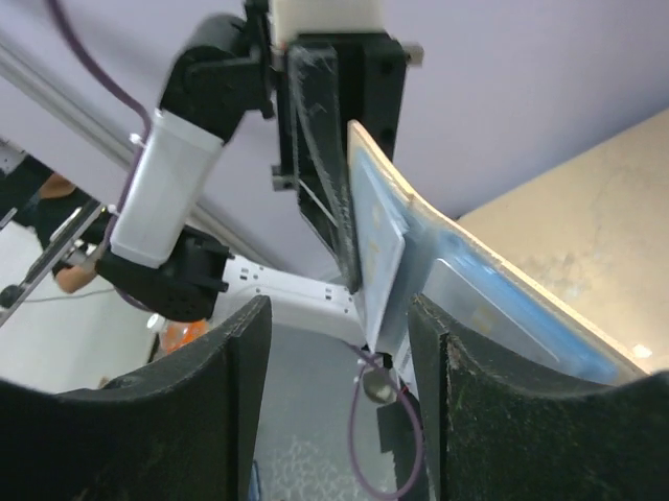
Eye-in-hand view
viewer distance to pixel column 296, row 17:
7.9 inches.
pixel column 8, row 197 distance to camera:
38.3 inches.
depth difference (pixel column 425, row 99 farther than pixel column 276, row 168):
14.3 inches.
